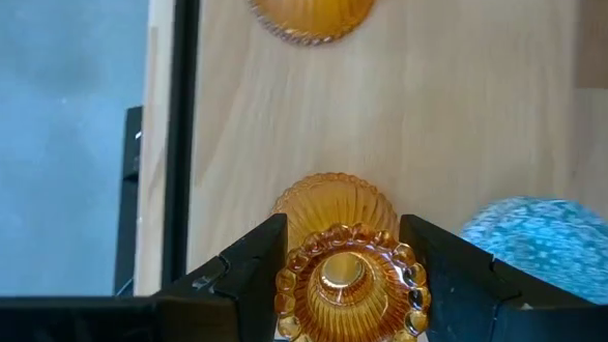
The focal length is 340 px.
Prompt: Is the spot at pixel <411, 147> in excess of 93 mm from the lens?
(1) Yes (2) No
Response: 1

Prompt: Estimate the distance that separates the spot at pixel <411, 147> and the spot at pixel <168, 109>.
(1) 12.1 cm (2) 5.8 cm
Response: 1

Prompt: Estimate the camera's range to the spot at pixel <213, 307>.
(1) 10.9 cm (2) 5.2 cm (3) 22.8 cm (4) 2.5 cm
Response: 2

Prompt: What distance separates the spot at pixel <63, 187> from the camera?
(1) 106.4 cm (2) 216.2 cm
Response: 1

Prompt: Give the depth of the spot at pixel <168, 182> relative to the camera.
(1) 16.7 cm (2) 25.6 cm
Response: 1

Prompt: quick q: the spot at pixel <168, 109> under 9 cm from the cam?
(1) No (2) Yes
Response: 1

